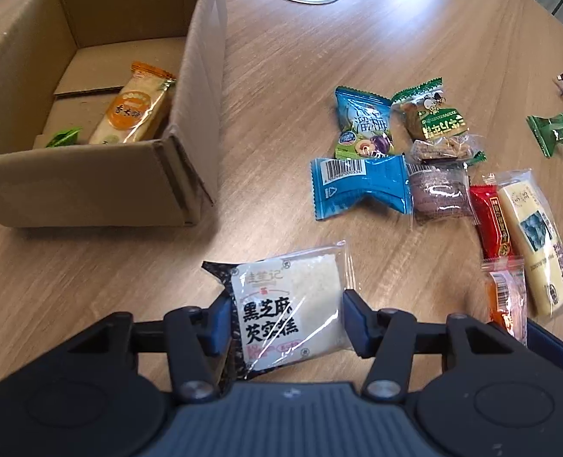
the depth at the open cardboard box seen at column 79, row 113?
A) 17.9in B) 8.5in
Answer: B) 8.5in
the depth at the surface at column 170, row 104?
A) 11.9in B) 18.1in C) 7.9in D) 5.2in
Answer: C) 7.9in
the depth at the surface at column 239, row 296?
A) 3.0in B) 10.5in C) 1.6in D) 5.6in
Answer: D) 5.6in
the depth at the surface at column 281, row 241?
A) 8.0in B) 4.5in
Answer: A) 8.0in
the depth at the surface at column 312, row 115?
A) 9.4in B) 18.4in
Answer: A) 9.4in
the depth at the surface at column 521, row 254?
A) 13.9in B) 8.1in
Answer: B) 8.1in
